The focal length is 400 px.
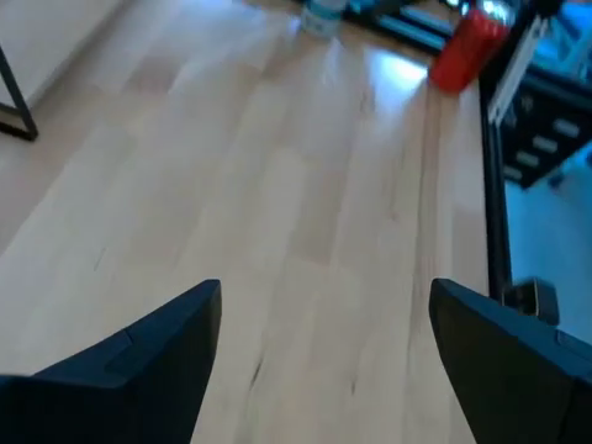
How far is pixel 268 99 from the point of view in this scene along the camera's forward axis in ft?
1.664

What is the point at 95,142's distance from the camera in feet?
1.338

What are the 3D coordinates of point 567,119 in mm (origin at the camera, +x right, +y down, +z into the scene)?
(466, -176, 693)

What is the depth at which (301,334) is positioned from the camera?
36.8 centimetres

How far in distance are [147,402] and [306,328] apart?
31.8cm

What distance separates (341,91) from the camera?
55.2 centimetres

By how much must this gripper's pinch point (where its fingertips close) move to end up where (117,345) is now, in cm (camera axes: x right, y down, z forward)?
(-3.7, 0.1, -4.3)

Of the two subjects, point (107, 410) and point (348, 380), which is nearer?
point (107, 410)

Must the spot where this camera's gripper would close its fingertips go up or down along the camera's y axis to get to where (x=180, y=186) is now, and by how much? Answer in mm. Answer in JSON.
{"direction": "up", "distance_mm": 56}

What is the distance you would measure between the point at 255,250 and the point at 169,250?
83mm

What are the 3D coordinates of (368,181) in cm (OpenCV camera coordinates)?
(8.6, -4.8, 48.3)

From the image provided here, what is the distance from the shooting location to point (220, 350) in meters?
0.340

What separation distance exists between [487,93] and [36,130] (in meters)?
0.628

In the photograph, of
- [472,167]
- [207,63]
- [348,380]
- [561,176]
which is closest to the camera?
[348,380]

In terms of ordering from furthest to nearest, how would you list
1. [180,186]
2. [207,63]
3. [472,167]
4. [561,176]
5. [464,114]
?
1. [561,176]
2. [464,114]
3. [472,167]
4. [207,63]
5. [180,186]

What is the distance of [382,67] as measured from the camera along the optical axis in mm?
607

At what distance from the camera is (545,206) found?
6.115 feet

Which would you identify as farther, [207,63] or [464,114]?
[464,114]

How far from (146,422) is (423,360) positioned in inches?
14.63

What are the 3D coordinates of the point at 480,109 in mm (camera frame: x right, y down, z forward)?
(286, -175, 627)

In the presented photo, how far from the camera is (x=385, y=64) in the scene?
2.009 ft

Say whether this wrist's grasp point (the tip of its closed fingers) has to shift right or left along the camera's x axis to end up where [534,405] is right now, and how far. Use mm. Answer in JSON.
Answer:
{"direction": "right", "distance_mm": 33}

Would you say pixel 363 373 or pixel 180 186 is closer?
pixel 363 373

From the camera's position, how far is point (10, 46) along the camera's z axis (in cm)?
38.3

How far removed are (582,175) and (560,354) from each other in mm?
2475

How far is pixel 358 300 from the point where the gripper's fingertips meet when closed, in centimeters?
30.3

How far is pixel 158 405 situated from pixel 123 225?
336mm
